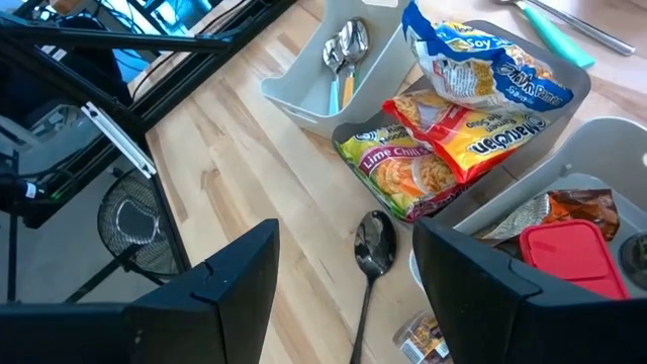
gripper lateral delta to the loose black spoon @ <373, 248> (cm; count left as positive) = -4.2
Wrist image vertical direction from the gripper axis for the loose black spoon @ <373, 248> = down
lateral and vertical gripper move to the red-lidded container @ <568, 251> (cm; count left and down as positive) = [-15.3, 6.5]
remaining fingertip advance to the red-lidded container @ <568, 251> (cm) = 8.9
